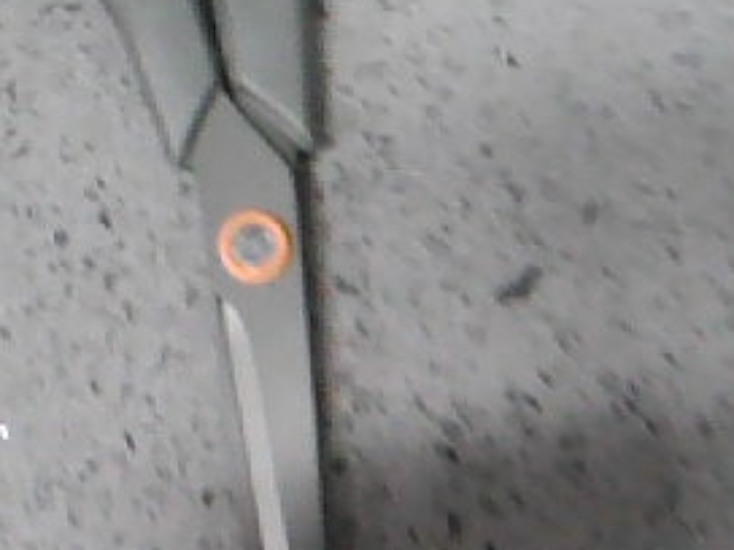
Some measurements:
Estimate, in the real 3D scene, the distance from the spot at pixel 319,82 to the spot at pixel 362,400. Give it in millimetres. Answer in JSON.
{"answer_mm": 52}
Estimate the camera's range to the spot at pixel 319,82. Give it in millimetres. Answer in JSON.
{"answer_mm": 217}
The spot at pixel 592,330 — depth (millimetres)? Answer in JSON.
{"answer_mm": 211}
Give me the range from the camera to the spot at pixel 524,238. Give it in millimetres. Answer in JSON.
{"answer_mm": 214}
Depth to the spot at pixel 527,459, please. Give it in millimetres. Answer in JSON.
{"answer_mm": 206}
Less than 100 millimeters between the lens and the spot at pixel 233,74? Answer in JSON.
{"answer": false}
